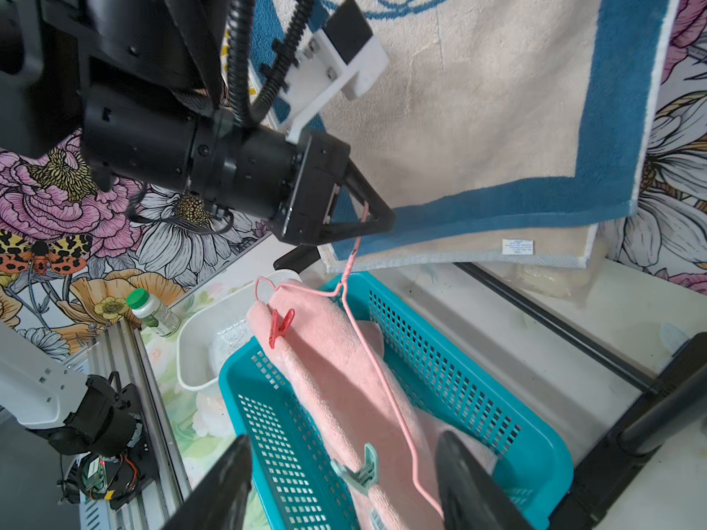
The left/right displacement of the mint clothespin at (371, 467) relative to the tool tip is 24 millimetres right.
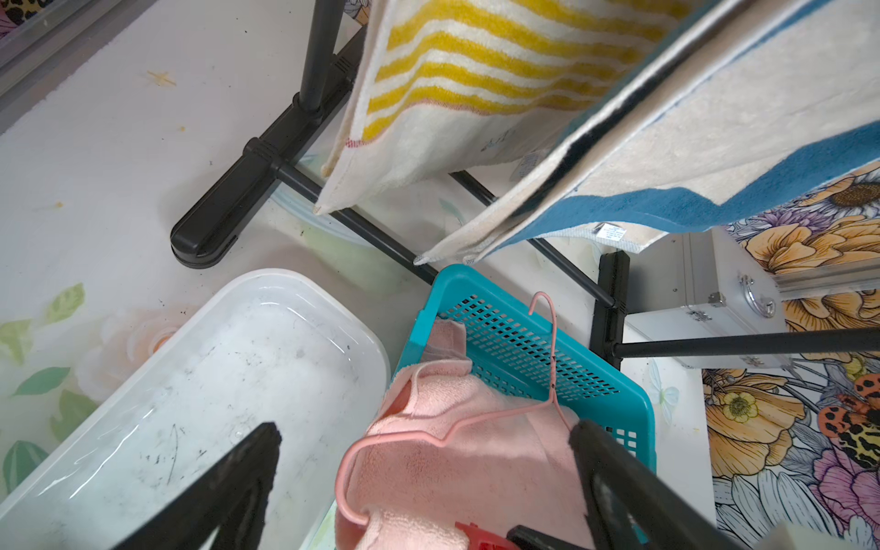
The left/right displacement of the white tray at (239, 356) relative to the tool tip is 177 millimetres left.
